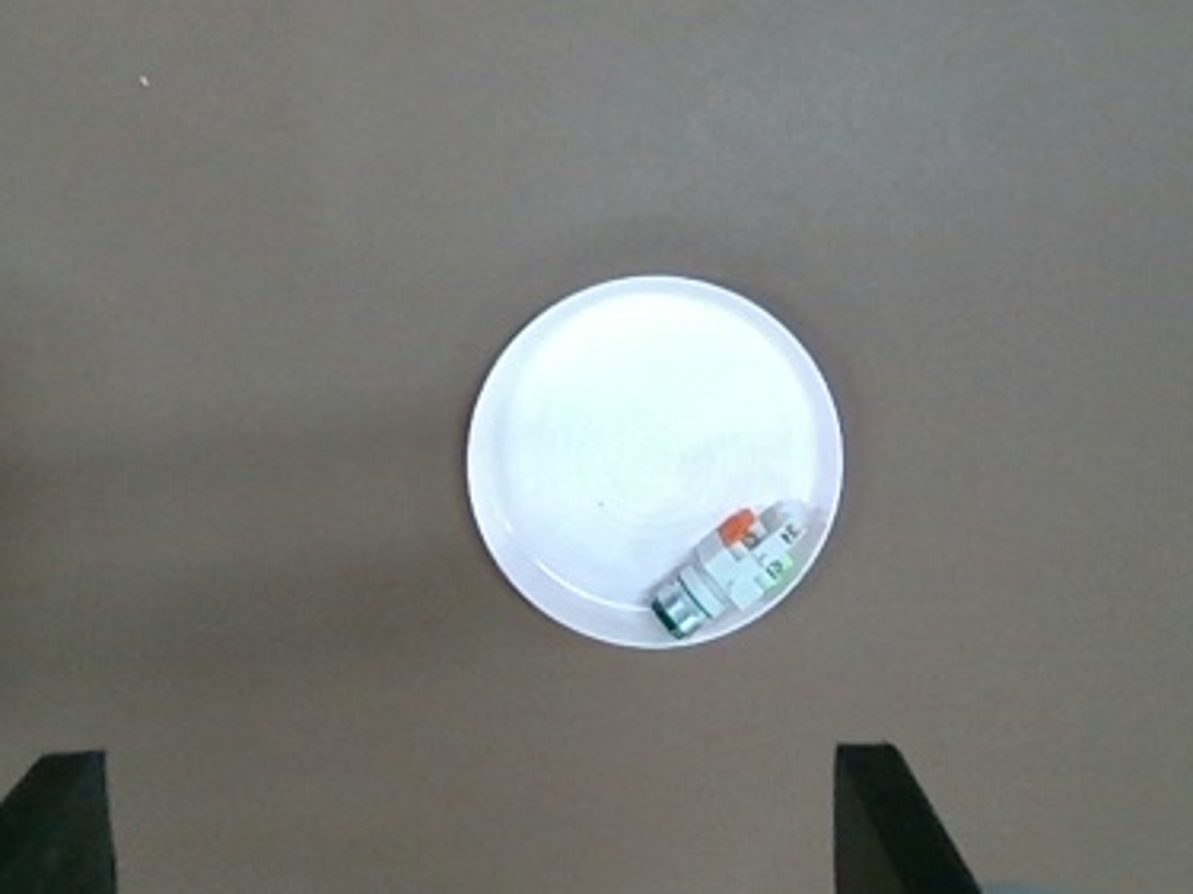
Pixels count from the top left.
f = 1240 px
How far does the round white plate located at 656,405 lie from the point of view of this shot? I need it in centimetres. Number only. 61.6
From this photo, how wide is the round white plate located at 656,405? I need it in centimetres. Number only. 18.3
